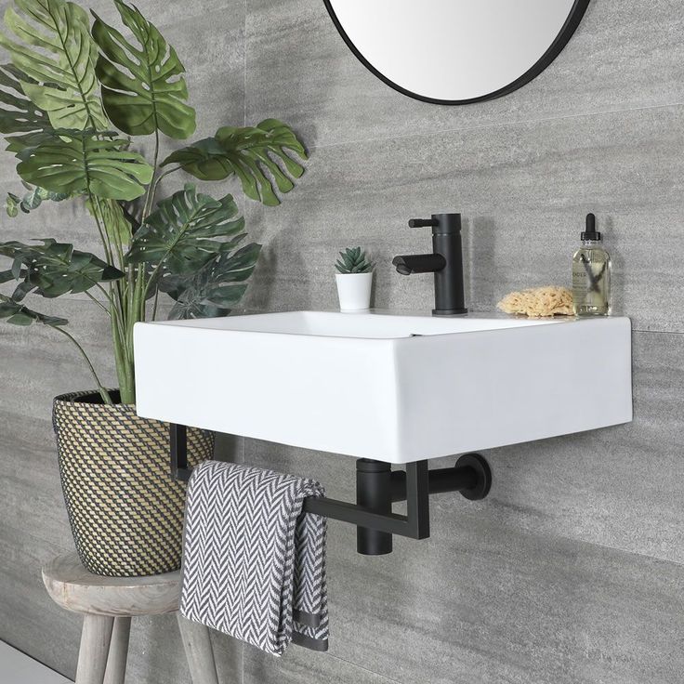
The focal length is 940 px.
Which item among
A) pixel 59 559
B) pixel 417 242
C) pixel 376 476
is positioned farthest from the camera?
pixel 59 559

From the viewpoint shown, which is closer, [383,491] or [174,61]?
[383,491]

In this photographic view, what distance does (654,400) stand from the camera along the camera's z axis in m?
1.32

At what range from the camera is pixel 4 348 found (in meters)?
2.77

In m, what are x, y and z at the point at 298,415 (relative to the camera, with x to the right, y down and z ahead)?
(-0.05, 0.09, 1.18)

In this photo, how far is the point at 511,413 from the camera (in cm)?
117

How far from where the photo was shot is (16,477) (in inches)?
108

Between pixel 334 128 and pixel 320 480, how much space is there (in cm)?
68

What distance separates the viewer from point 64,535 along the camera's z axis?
2.57 metres

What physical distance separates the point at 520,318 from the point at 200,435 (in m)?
0.76

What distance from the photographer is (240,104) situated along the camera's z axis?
1.98 metres

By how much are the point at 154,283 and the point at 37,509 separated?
107 centimetres

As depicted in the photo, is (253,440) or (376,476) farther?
(253,440)

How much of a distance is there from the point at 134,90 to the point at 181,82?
0.09 m

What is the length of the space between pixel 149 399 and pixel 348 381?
17.8 inches

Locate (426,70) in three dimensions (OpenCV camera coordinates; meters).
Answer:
(0.14, -0.46, 1.58)

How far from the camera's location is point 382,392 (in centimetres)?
106

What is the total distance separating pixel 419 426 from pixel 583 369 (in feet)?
0.99

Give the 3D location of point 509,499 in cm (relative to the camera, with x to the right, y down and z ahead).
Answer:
(27, 26, 152)

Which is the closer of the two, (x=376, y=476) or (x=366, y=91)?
(x=376, y=476)

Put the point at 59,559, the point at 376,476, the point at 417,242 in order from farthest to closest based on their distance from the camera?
the point at 59,559
the point at 417,242
the point at 376,476

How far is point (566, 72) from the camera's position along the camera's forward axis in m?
1.41

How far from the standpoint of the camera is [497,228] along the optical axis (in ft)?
4.96
